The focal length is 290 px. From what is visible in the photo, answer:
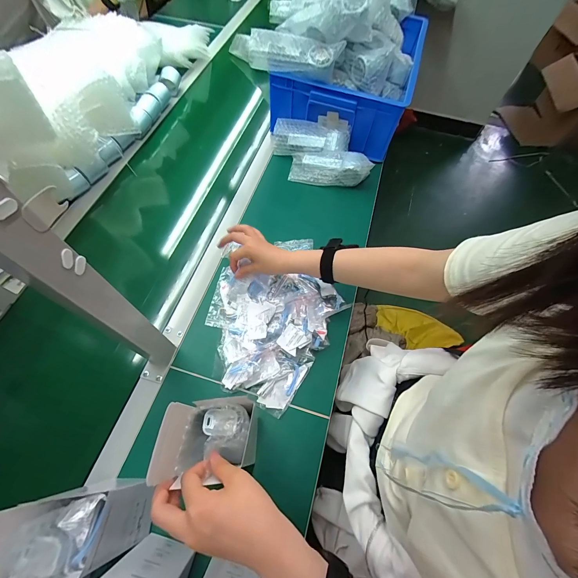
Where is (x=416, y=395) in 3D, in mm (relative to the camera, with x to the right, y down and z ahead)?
(177, 148, 403)

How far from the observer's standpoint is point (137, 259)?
905mm

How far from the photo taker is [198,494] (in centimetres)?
25.7

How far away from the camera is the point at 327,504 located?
1.736 ft

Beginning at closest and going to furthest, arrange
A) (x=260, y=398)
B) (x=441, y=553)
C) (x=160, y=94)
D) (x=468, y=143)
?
(x=441, y=553)
(x=260, y=398)
(x=160, y=94)
(x=468, y=143)

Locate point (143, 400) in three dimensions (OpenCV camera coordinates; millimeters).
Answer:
(-253, 195, 505)

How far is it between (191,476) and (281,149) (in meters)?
0.733

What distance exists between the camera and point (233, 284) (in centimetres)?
54.2

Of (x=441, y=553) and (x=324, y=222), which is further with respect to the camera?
(x=324, y=222)

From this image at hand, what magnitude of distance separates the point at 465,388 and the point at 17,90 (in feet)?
2.372

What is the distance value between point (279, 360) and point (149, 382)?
0.766 ft

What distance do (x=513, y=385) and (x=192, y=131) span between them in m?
1.126

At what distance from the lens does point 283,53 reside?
63.8 centimetres

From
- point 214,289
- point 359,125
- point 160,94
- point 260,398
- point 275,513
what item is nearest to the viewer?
point 275,513

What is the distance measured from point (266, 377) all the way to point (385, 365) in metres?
0.202

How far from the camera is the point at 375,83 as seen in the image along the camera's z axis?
2.185 ft

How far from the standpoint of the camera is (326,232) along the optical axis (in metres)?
0.936

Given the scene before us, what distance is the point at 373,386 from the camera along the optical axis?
17.85 inches

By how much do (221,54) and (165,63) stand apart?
0.842ft

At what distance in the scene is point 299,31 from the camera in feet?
2.061

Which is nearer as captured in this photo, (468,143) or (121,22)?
(121,22)

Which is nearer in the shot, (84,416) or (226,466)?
(226,466)

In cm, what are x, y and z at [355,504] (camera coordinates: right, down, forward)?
(8.8, 28.7, 38.4)
